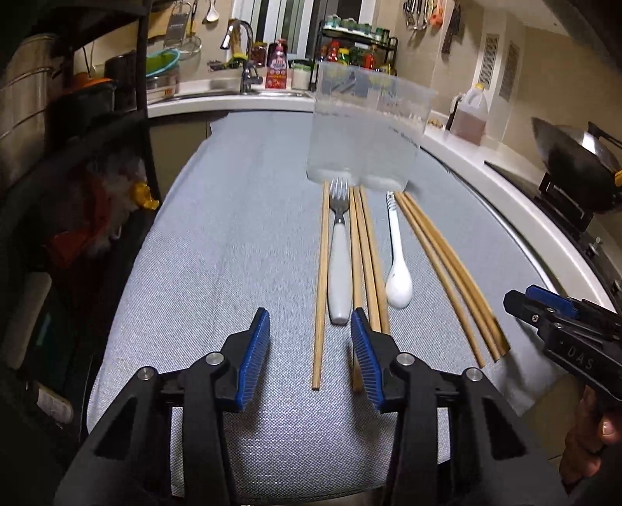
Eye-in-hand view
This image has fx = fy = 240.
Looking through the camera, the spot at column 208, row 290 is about 0.155 meters away.
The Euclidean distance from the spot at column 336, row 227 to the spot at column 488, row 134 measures 0.993 meters.
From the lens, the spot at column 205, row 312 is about 0.141 meters away.
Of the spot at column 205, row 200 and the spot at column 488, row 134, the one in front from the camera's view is the spot at column 205, row 200.
